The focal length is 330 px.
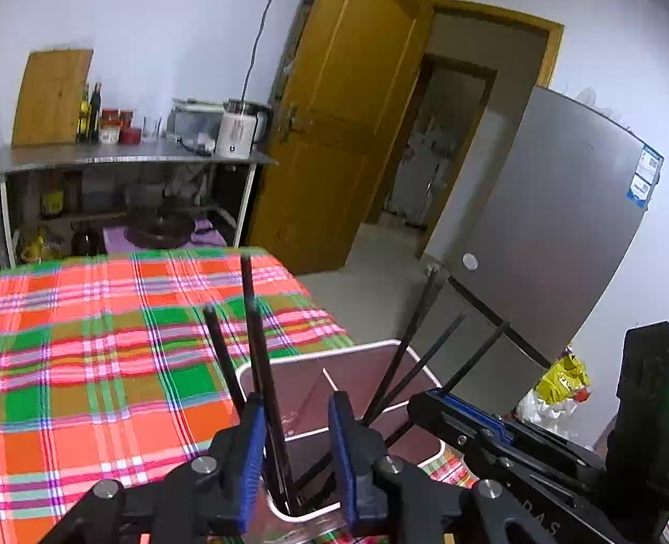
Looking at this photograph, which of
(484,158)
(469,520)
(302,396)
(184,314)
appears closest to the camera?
(469,520)

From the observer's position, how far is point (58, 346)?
10.31 inches

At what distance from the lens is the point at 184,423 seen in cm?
26.6

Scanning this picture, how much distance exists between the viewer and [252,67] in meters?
1.424

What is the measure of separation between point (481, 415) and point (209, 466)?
0.149 meters

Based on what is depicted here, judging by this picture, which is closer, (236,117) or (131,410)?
(131,410)

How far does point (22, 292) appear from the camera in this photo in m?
0.310

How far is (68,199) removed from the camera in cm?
104.2

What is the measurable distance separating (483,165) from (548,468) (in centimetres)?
287.0

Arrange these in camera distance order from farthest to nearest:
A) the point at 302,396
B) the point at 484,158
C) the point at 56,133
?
the point at 484,158, the point at 56,133, the point at 302,396

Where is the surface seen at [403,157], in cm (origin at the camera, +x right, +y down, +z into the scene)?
(76.1, -125.3, 336.9)

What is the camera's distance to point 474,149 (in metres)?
2.543

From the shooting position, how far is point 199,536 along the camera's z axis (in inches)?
1.84

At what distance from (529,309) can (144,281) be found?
102.4cm

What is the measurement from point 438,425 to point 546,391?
3.910 feet

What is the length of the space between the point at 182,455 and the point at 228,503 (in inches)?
9.29

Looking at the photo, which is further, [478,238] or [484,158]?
[484,158]

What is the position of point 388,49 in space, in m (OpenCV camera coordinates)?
(0.326, -1.200, 1.457)

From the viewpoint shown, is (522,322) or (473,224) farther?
(473,224)

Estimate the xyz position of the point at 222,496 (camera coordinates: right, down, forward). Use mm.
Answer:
(-26, 53, 61)

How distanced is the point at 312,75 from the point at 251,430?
154.5cm

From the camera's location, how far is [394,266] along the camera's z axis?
270.0 cm

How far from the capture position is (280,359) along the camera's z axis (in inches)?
8.04
